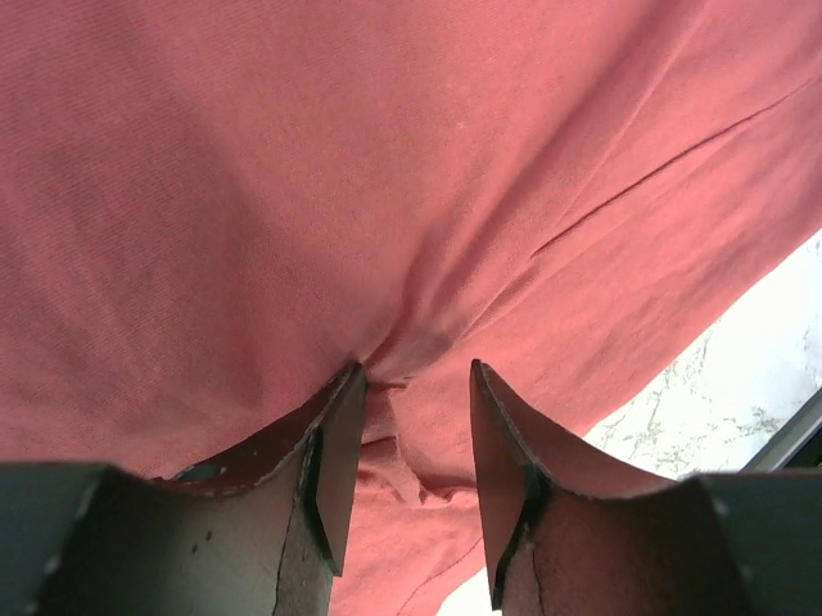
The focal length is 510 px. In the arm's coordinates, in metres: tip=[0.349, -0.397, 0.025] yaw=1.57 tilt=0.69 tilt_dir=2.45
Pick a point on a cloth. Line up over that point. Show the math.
Cloth: pixel (261, 195)
Spot straight below the gripper: (398, 360)
Offset right in the image ~ -0.036 m
Offset up in the image ~ 0.053 m
Image right, in the arm's axes = (cos(yaw), sin(yaw)) = (cos(1.57), sin(1.57)) = (0.001, 1.000)
Image up, in the arm's axes = (-sin(yaw), cos(yaw)) = (-1.000, 0.001)
Move = offset right * image right + offset up * image up = -0.036 * (0.001, 1.000) + 0.053 * (-1.000, 0.001) = (-0.053, -0.036) m
Target = tip + move = (0.349, -0.397) + (-0.053, -0.036) = (0.296, -0.433) m
Length of the move = sqrt((-0.053)**2 + (-0.036)**2) = 0.064 m
Lined up to begin with (within 0.02 m)? 0.064 >= 0.02, so no
